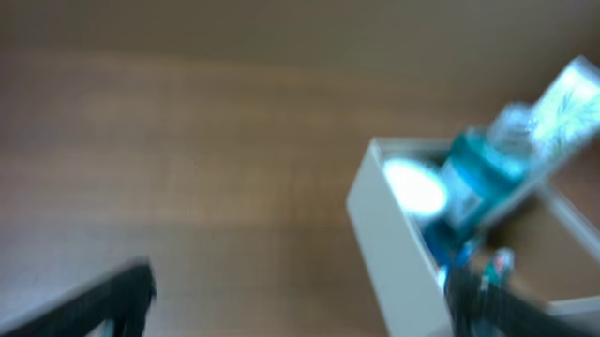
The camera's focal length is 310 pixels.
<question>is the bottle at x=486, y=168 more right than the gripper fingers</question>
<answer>yep</answer>
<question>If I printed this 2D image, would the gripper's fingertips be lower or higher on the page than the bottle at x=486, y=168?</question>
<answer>lower</answer>
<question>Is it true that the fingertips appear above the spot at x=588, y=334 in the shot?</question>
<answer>yep</answer>
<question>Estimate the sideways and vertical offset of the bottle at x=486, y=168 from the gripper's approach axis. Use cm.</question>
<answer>right: 18.3 cm, then down: 5.7 cm</answer>
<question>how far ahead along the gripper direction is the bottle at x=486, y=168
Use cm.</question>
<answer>about 19.8 cm</answer>
